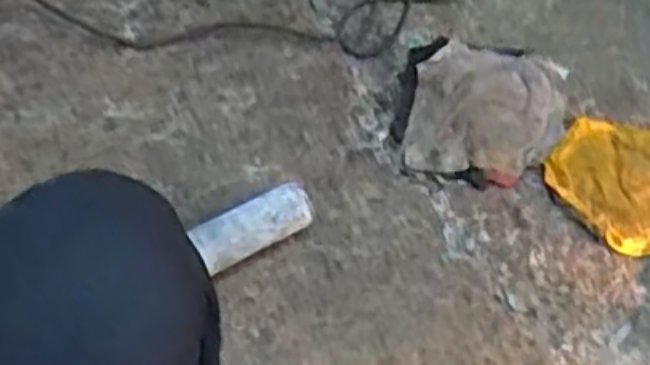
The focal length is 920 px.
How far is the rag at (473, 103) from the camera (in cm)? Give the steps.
Edge pixels: (408, 100), (564, 129)
Real size ≈ 18.6 cm
Size in the image = √((564 − 408)² + (129 − 100)²) = 159 px
Distance from the camera = focal length × real size ÷ size in the image = 920 × 18.6 ÷ 159 = 107.6 cm
